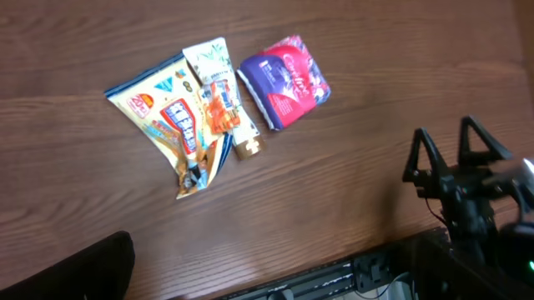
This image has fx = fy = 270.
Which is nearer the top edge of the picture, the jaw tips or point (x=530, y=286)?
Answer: The jaw tips.
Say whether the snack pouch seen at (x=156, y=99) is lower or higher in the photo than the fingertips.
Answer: Higher.
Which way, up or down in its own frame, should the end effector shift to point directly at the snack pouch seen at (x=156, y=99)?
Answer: Down.
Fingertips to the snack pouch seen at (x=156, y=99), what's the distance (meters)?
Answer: 0.374 m.
